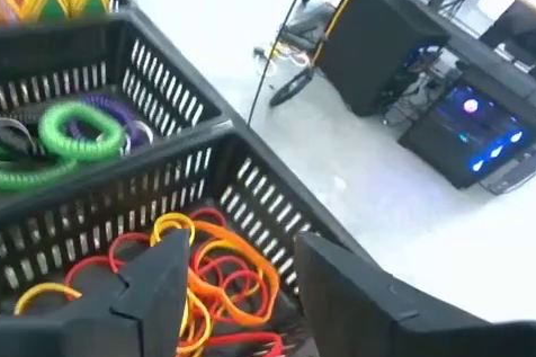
| the purple coil sideways correction | Left 8.6 centimetres. |
| Camera frame vertical offset sign from the gripper axis for the purple coil | Up. |
| remaining TCP advance to the purple coil | 15.9 centimetres. |
